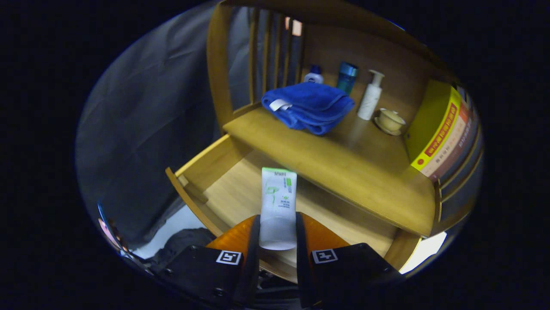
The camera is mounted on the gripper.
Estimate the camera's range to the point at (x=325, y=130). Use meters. Estimated at 0.27 m.
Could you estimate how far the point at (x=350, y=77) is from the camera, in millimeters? 315 mm from the camera.
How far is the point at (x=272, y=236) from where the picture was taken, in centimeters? 10 cm or so.
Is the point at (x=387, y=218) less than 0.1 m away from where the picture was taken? no
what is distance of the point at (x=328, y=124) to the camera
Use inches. The depth is 11 in.
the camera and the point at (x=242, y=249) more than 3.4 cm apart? yes
